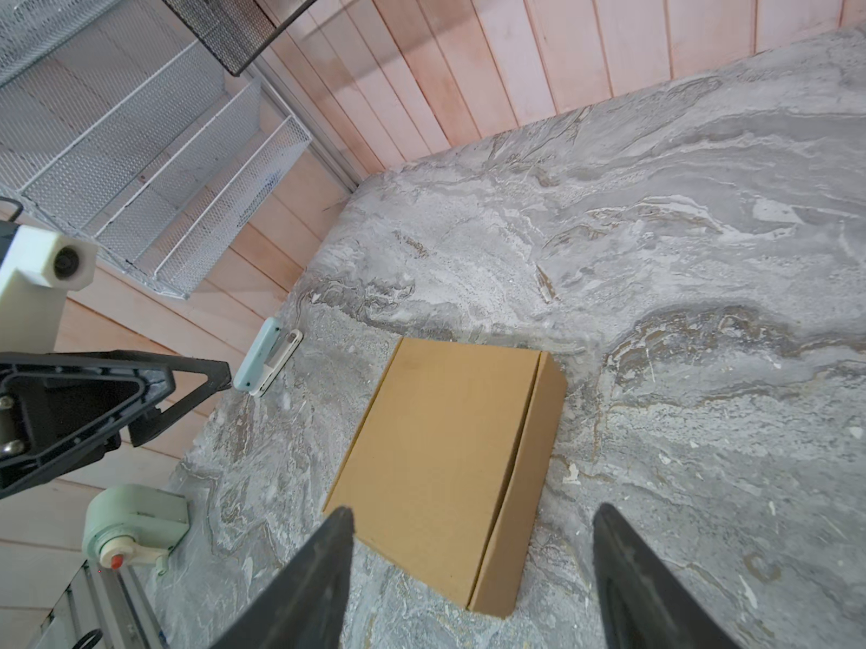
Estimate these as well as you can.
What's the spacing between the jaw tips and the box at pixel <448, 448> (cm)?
16.1 cm.
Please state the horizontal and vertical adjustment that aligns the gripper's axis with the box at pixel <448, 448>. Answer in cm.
2.1 cm to the left and 9.9 cm down.
